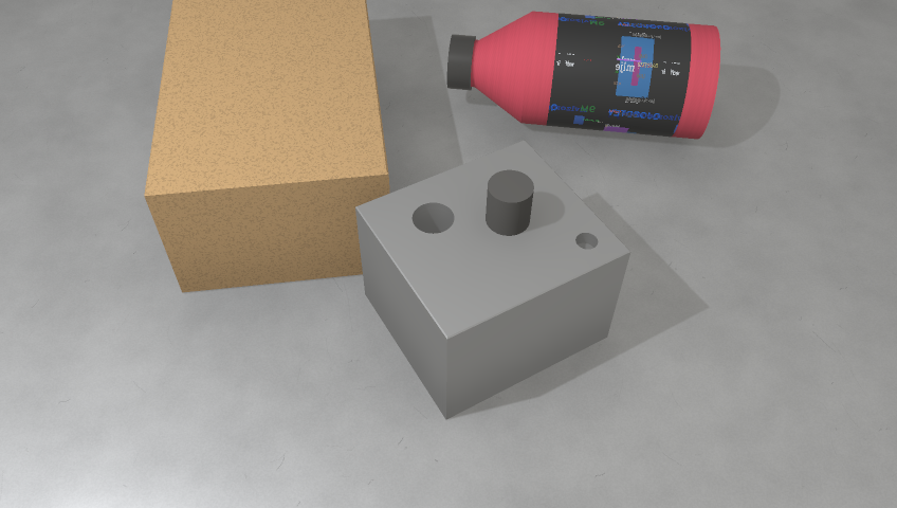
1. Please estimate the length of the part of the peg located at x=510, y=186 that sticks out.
0.019 m
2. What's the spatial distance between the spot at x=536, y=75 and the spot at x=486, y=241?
0.134 m
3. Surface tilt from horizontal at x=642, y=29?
3°
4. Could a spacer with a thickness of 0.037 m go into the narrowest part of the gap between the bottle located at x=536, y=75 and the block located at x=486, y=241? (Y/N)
Y
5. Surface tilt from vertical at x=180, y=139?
90°
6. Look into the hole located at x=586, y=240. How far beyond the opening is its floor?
0.007 m
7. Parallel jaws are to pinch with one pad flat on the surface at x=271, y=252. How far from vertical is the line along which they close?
90°
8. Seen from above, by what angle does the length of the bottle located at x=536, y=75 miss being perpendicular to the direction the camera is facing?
7°
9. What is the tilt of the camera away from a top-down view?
40°
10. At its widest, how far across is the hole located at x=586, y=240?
0.009 m
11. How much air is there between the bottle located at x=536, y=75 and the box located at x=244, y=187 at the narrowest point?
0.040 m
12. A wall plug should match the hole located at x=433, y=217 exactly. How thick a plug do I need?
0.018 m
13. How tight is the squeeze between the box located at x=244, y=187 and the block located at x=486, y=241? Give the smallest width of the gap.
0.005 m
